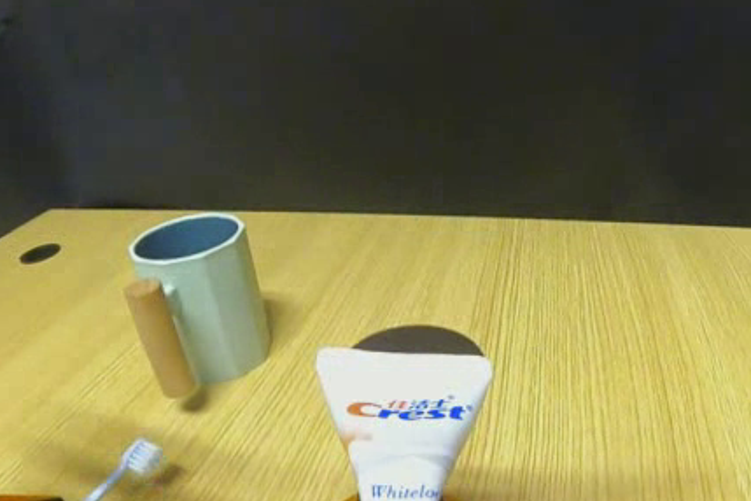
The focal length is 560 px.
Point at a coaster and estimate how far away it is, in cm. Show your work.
Position in the image: (417, 338)
Edge pixels: (365, 337), (475, 341)
Apparent size = √((475 - 365)² + (341 - 337)²) = 110 px
Physical size ≈ 7.6 cm
Distance from the camera = focal length × physical size / apparent size = 560 × 7.6 / 110 = 38.7 cm
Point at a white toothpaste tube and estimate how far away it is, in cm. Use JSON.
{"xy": [405, 456], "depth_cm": 14.4}
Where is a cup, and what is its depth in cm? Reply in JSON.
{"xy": [203, 295], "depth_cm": 32.0}
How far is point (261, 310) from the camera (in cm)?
36.7
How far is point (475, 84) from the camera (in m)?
0.47
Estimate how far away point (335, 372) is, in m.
0.17
